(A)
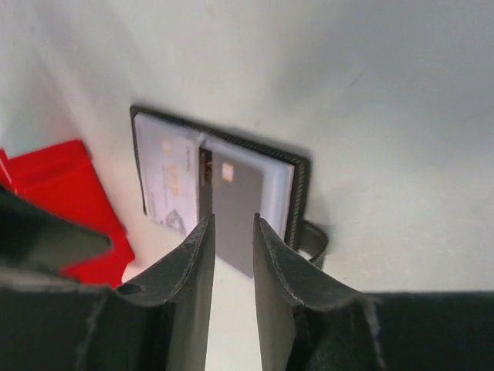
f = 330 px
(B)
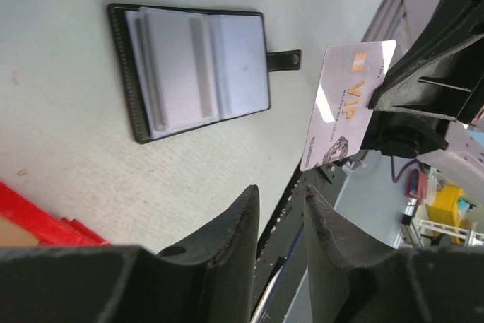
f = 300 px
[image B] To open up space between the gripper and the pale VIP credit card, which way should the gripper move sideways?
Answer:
left
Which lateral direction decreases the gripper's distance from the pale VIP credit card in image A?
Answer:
left
